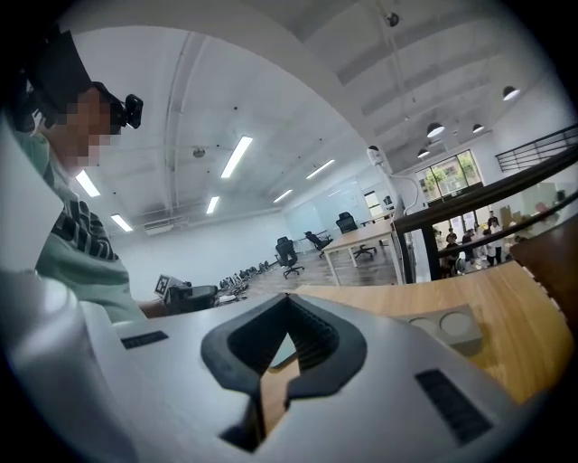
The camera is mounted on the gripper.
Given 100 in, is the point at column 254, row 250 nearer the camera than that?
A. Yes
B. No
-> B
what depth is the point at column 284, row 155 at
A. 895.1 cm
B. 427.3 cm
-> B
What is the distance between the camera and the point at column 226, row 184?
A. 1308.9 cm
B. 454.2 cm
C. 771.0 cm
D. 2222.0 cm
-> B
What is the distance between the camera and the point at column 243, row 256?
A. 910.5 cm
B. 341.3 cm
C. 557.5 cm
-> C
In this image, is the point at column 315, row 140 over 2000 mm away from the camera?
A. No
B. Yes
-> B
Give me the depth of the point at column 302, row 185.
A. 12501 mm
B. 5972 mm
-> B
